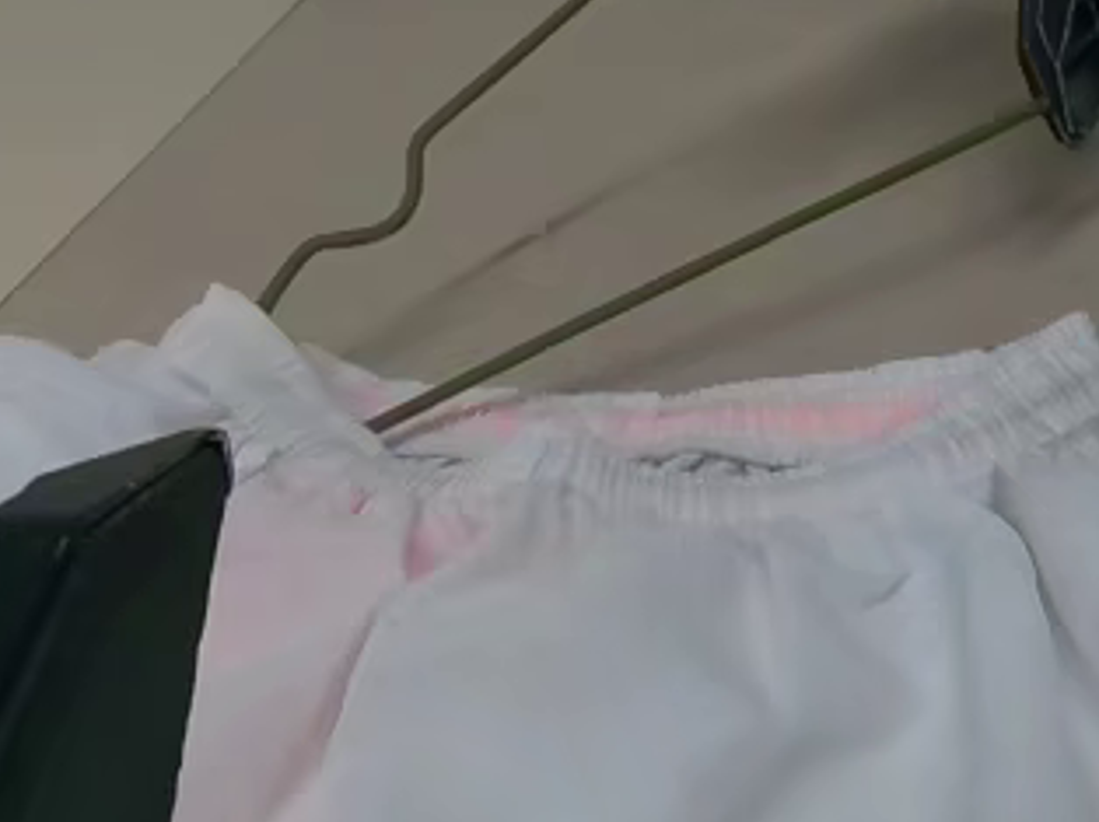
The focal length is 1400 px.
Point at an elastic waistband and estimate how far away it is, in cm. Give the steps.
Location: (768, 445)
Edges: (213, 396), (1084, 424)
Size in pixels = √((1084 - 213)² + (424 - 396)²) = 871 px
Actual size ≈ 23.0 cm
Distance from the camera = focal length × actual size / size in pixels = 1400 × 23.0 / 871 = 37.0 cm
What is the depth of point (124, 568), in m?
0.08
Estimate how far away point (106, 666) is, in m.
0.08
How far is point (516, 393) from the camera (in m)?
0.38
